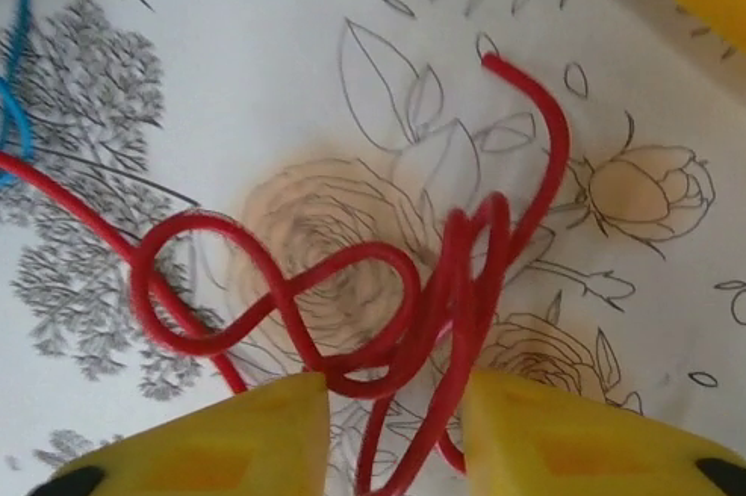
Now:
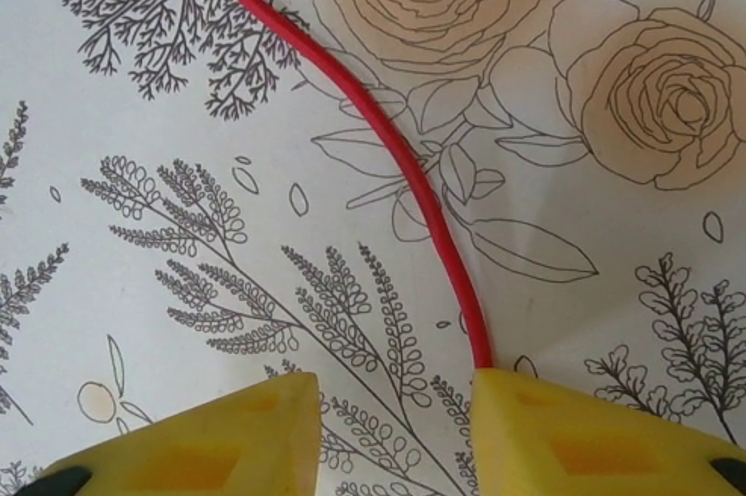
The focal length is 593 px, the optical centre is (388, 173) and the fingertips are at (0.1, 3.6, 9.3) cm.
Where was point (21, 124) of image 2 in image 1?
out of view
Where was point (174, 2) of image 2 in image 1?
[109, 296]
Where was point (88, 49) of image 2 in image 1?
[37, 334]
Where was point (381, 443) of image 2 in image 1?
out of view
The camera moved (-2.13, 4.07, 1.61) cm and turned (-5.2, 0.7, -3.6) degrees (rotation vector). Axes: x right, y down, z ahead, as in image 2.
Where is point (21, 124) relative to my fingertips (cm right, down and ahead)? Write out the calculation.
Match in image 1: out of view, so can't triangulate
Estimated depth ≈ 11.2 cm
Right of the camera = (x - centre x) × depth / focal length = (21 - 388) × 11.2 / 593 = -6.9 cm
Down from the camera = (y - centre y) × depth / focal length = (124 - 173) × 11.2 / 593 = -0.9 cm
From the fingertips = (right, down, depth) - fingertips = (-6.9, -0.9, 11.2) - (0.1, 3.6, 9.3) = (-7.0, -4.5, 1.9) cm
If I closed now, would that point be between the fingertips? no
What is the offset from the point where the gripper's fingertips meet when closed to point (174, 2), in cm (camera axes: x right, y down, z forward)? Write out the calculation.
Match in image 1: (109, 296)
Lens distortion: small
With the camera's turn undone = (109, 296) rotated by (5.2, -0.7, 3.6) degrees = (98, 224)
Disparity in y = 224 - 2 = 222 px
Pixels from centre = 224 - 173 = 51 px
Depth = (focal length × move down - pixels from centre × move ahead) / disparity = (593 × 4.07 - 51 × 1.61) / 222 = (2413.51 - 82.11) / 222 = 2331.4 / 222 = 10.5 cm
Right of the camera = (x - centre x) × depth / focal length = (174 - 388) × 10.5 / 593 = -3.8 cm
Down from the camera = (y - centre y) × depth / focal length = (2 - 173) × 10.5 / 593 = -3.0 cm
From the fingertips = (right, down, depth) - fingertips = (-3.8, -3.0, 10.5) - (0.1, 3.6, 9.3) = (-3.9, -6.6, 1.2) cm
If I closed now, would that point be between the fingertips? no
